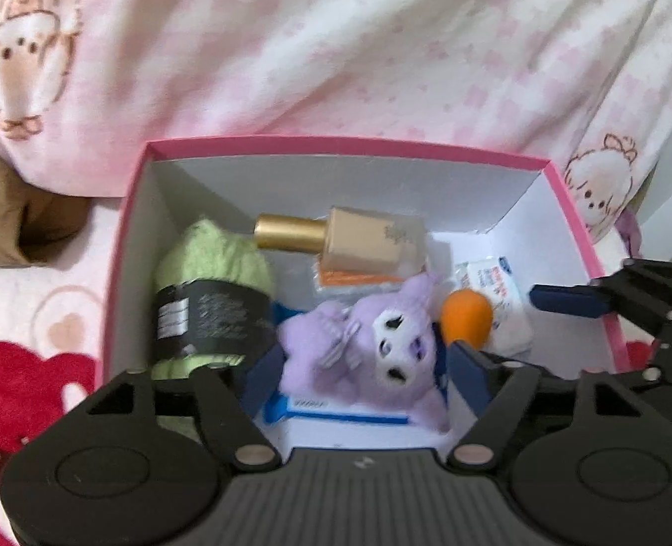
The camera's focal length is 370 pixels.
Is the open pink box seen at (348, 144) in excess of 11 cm from the lens? -> Yes
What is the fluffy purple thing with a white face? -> A plush toy
The purple plush toy seen at (383, 346) — depth? Use a full sentence. -> The camera sees the purple plush toy seen at (383, 346) at a depth of 21.6 cm.
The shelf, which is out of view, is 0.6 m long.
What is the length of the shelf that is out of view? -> 0.6 m
please estimate depth for point (130, 356)
Tell me briefly. -> The distance between the lens and point (130, 356) is 16.9 cm.
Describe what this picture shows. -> A black robotic gripper is held over an open box of small items, with pink and white patterned fabric around it.
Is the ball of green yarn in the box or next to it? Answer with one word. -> In
Which has the lower depth value, the point seen at (214, 262) or the gold-capped foundation bottle seen at (358, 242)? Use a full sentence. -> Measured from the camera, the closer of the point seen at (214, 262) and the gold-capped foundation bottle seen at (358, 242) is the point seen at (214, 262).
